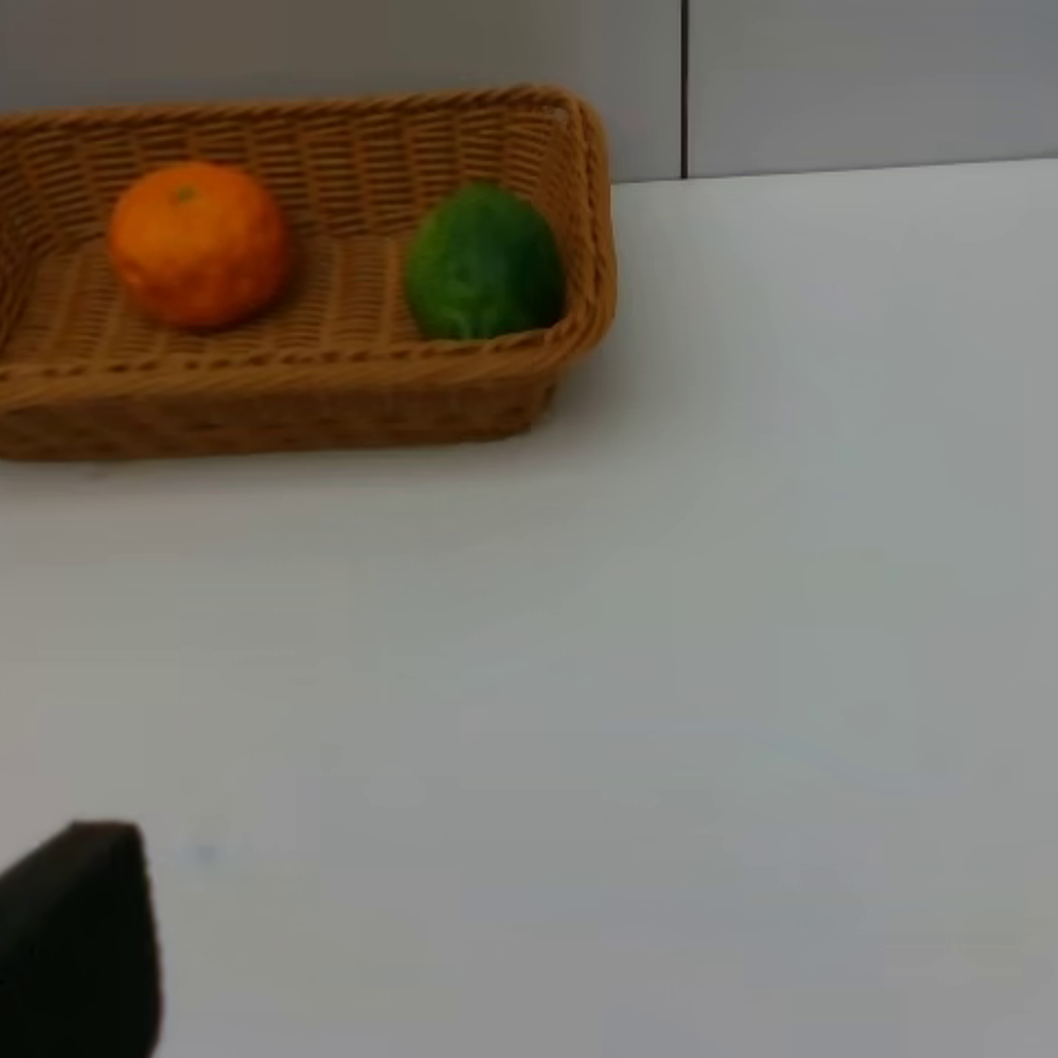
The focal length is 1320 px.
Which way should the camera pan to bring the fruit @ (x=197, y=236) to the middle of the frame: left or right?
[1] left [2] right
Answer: [1] left
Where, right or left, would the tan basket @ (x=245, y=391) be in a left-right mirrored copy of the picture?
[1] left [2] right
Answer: [2] right
